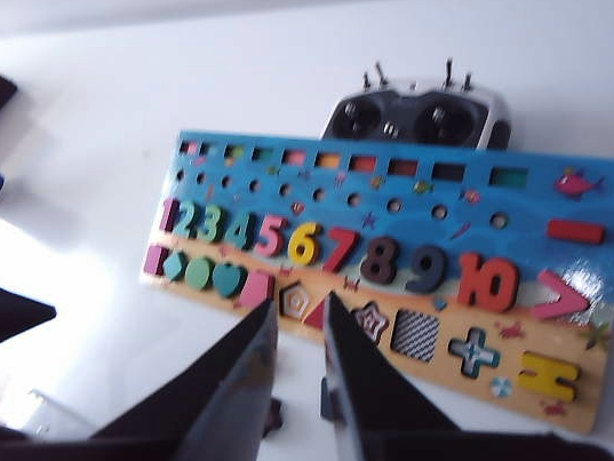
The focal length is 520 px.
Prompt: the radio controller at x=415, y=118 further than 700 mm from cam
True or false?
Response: False

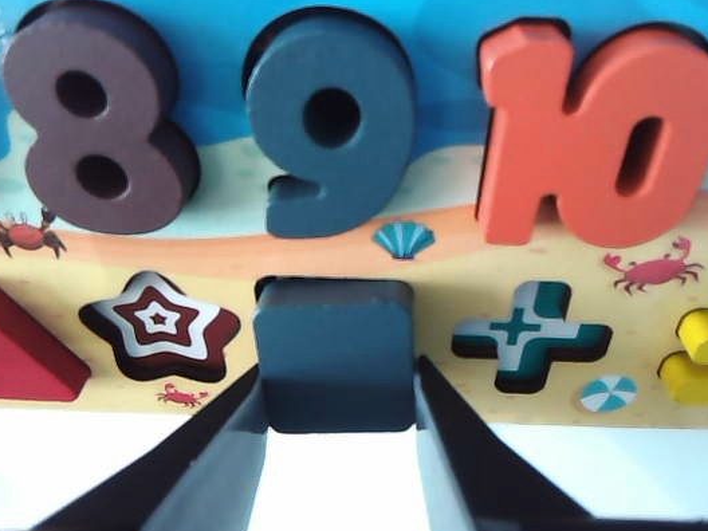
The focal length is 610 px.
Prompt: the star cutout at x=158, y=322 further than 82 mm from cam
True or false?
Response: True

